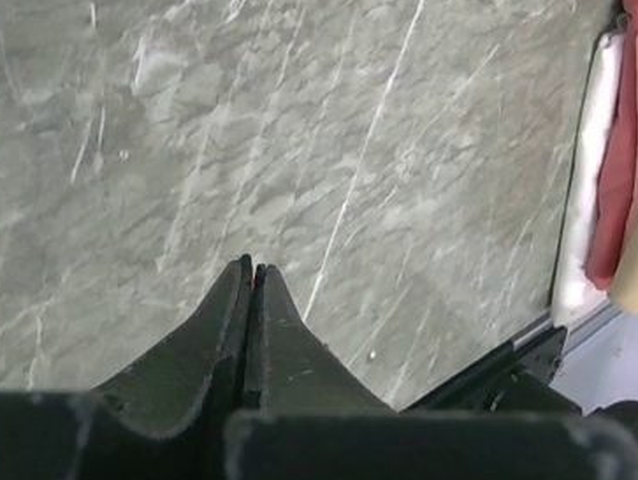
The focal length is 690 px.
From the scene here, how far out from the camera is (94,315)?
285mm

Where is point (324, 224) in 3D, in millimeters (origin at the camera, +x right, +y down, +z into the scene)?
(2, -9, 364)

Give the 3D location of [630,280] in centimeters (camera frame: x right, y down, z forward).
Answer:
(23.2, 2.9, 52.8)

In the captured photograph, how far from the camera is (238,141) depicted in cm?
29.9

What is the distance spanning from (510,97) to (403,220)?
111 mm

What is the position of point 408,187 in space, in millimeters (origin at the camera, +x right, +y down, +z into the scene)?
(52, -31, 405)

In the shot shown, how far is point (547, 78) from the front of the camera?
46.4 centimetres

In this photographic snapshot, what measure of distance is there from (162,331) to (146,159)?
87 mm

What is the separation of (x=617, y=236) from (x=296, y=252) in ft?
0.993

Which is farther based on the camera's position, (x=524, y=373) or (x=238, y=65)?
(x=524, y=373)

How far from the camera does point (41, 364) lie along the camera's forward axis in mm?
277

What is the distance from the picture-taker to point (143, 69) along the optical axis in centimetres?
25.2

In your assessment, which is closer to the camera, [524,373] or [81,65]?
[81,65]

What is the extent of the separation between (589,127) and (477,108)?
145 mm

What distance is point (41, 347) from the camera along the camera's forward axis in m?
0.273

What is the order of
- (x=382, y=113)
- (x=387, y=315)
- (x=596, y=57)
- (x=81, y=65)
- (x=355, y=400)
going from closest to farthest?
(x=355, y=400) → (x=81, y=65) → (x=382, y=113) → (x=387, y=315) → (x=596, y=57)

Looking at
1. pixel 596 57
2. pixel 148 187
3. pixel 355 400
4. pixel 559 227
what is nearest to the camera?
pixel 355 400

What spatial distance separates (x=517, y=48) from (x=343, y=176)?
0.153 metres

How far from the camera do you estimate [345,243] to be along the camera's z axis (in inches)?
15.17

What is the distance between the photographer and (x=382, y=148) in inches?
14.66

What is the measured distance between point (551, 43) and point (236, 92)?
0.255 meters

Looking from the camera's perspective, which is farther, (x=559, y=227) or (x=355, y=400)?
(x=559, y=227)

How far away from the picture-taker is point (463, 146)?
1.398 ft
